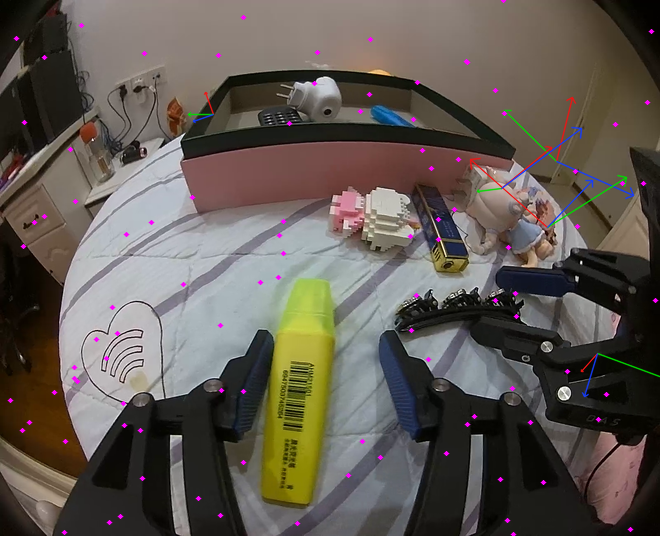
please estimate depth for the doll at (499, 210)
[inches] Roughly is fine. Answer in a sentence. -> Measured from the camera, the doll at (499, 210) is 6 inches away.
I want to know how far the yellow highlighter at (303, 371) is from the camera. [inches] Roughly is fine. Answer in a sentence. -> Seen from the camera, the yellow highlighter at (303, 371) lies at a depth of 4 inches.
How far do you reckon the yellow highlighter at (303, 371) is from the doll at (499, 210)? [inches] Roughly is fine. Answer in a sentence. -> In the real scene, the yellow highlighter at (303, 371) and the doll at (499, 210) are separated by 7 inches, point to point.
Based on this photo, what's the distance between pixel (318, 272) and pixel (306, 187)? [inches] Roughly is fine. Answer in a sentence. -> As the crow flies, pixel (318, 272) to pixel (306, 187) is 3 inches.
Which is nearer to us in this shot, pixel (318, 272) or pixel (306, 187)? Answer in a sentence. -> In the depth comparison of pixel (318, 272) and pixel (306, 187), the closer one is pixel (318, 272).
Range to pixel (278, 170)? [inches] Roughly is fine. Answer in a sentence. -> The distance between the lens and pixel (278, 170) is 6 inches.
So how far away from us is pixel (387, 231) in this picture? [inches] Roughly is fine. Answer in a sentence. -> The image puts pixel (387, 231) at a depth of 6 inches.
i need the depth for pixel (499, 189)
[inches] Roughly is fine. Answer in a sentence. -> Pixel (499, 189) appears at a camera distance of 6 inches.
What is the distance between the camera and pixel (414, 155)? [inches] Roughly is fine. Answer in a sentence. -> Pixel (414, 155) sits 7 inches from the camera.
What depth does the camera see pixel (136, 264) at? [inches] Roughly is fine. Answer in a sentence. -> The range from the camera to pixel (136, 264) is 5 inches.
